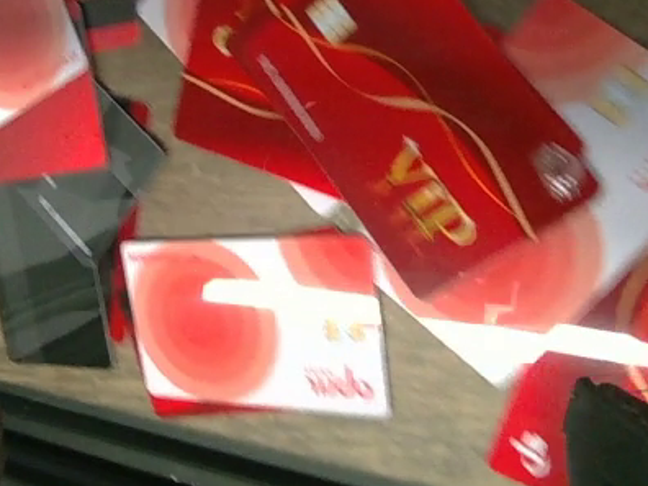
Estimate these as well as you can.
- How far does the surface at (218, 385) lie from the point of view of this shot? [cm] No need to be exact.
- The surface at (218, 385) sits 21 cm from the camera.
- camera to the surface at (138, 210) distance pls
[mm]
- Measured from the camera, the surface at (138, 210) is 204 mm away.
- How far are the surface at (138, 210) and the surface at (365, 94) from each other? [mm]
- Measured in 3D, the distance from the surface at (138, 210) to the surface at (365, 94) is 86 mm.
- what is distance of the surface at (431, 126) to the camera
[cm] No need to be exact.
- In camera coordinates, the surface at (431, 126) has a depth of 16 cm.
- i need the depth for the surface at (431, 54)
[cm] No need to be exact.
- Seen from the camera, the surface at (431, 54) lies at a depth of 16 cm.
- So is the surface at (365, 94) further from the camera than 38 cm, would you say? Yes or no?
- no
